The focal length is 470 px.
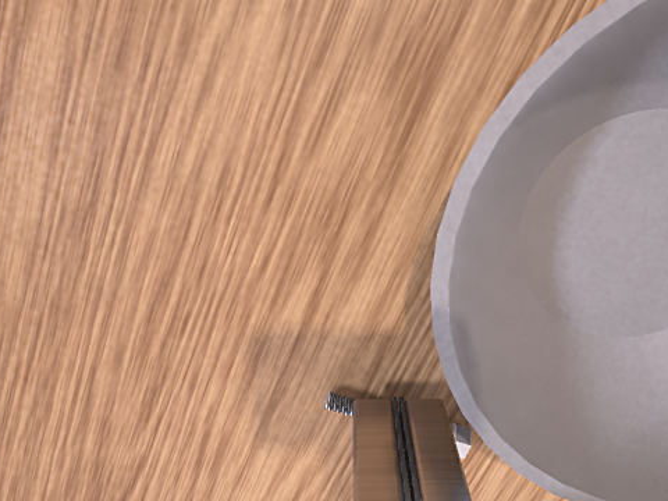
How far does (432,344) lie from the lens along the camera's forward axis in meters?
0.12

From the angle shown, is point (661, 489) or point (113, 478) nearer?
point (661, 489)

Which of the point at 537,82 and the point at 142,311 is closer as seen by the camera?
the point at 537,82

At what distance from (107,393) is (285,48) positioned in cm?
10.2

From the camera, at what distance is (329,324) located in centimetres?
12.0

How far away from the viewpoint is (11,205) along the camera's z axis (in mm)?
114

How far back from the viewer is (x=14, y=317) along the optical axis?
4.86 inches

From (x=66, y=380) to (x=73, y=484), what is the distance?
0.120 feet

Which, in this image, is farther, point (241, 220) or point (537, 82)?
point (241, 220)

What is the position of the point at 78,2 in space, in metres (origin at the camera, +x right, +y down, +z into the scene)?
(-0.054, -0.052, 0.099)

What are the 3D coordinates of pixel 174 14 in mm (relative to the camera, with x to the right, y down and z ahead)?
(-34, -50, 99)

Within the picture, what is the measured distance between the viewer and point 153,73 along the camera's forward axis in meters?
0.10

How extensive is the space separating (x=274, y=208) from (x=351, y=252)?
0.02 m

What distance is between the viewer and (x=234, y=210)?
4.39 inches

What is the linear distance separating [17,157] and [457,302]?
4.13 inches

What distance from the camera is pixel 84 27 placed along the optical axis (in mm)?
100

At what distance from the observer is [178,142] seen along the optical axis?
107mm
